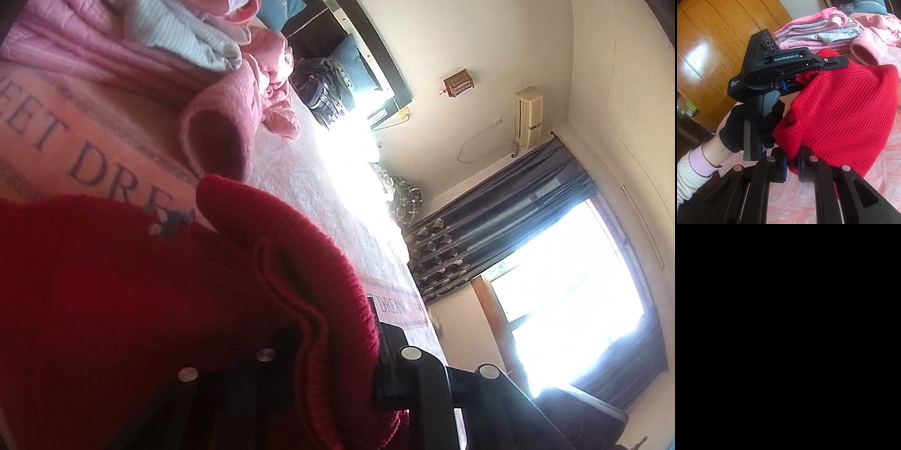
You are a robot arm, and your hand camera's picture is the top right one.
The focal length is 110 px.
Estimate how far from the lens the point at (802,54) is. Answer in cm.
I'd estimate 10.1 cm.
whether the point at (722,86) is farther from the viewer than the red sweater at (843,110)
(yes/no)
yes
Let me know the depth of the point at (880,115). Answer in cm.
Somewhere near 9.9 cm.
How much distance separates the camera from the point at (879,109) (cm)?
Estimated at 10.0 cm.
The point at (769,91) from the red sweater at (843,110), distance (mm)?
The distance is about 99 mm.
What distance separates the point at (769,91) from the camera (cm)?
Maybe 14.0 cm.
